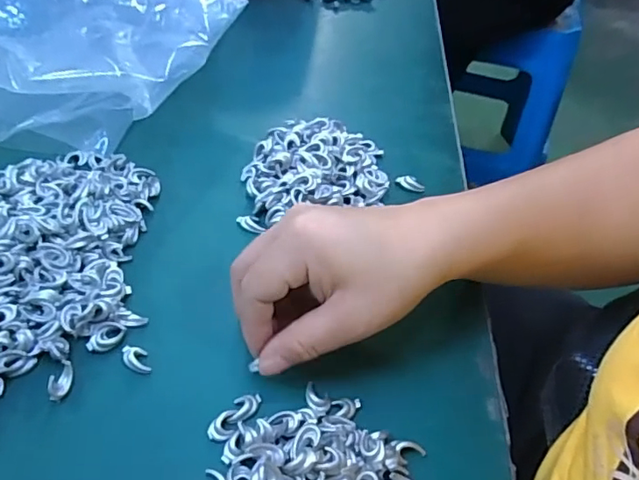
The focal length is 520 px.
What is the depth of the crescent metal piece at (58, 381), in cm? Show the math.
Endpoints: (65, 360), (57, 401)
Actual size ~ 2.3 cm
Size in pixels = sqrt((65 - 57)**2 + (401 - 360)**2) = 42 px
Distance = focal length * actual size / size in pixels = 520 * 2.3 / 42 = 28.5 cm
